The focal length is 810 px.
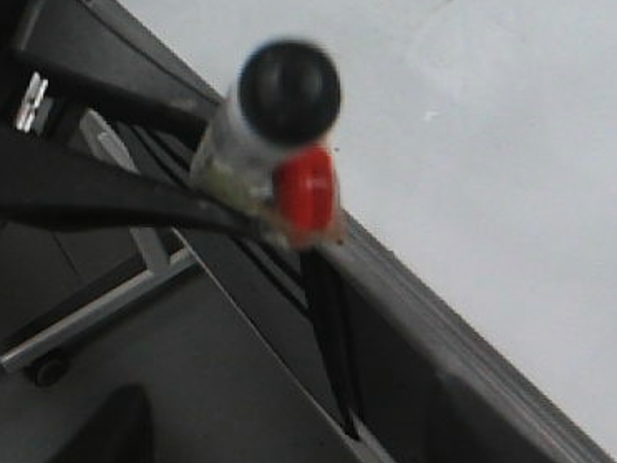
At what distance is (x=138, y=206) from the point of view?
188 millimetres

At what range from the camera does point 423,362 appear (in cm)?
28.4

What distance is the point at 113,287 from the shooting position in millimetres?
1378

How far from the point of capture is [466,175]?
287mm

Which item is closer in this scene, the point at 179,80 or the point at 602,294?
the point at 179,80

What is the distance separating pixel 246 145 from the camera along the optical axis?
155 mm

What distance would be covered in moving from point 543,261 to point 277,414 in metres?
1.043

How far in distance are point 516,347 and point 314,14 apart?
16.8cm

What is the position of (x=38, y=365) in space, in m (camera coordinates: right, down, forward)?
(-0.452, 0.225, 1.361)

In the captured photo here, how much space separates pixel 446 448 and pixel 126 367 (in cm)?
129.3

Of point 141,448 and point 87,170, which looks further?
point 87,170

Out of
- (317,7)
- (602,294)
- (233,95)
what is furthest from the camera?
(317,7)

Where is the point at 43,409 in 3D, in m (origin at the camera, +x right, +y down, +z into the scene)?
(-0.434, 0.291, 1.333)

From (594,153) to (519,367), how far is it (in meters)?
0.072

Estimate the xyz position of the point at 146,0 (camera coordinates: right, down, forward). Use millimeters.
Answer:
(-89, -126, 442)

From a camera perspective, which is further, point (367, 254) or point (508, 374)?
point (367, 254)

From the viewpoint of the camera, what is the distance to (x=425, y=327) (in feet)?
0.936

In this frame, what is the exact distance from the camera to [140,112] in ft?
0.656

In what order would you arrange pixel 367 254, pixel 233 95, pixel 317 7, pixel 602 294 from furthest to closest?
pixel 317 7 → pixel 367 254 → pixel 602 294 → pixel 233 95

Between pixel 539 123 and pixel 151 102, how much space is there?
0.136 meters

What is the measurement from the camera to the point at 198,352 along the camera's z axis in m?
1.352

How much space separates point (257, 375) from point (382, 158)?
1033 mm

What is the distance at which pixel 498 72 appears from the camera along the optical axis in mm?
283
